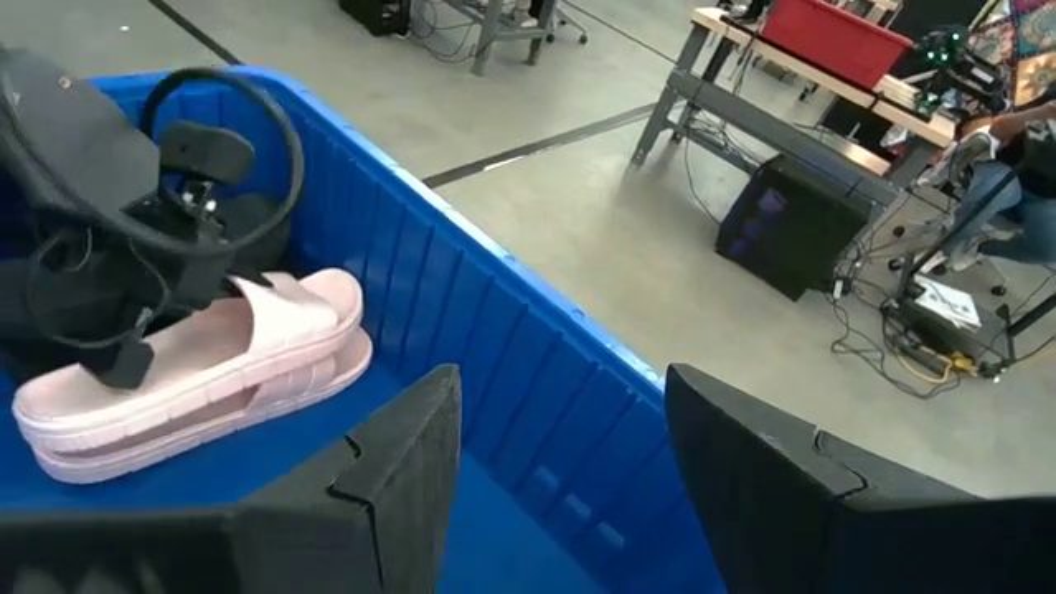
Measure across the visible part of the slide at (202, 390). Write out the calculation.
Physical size ≈ 9.4 cm
Opposite edges: (177, 323), (219, 436)
Size in the image = √((219 − 177)² + (436 − 323)²) = 121 px
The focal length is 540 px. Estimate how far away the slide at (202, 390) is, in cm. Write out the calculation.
Depth = focal length × physical size / size in the image = 540 × 9.4 / 121 = 42.0 cm
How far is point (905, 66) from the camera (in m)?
2.62
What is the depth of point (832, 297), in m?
2.65
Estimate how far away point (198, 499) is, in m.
0.40
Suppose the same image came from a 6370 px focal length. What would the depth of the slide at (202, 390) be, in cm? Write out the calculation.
Depth = focal length × physical size / size in the image = 6370 × 9.4 / 121 = 494.9 cm
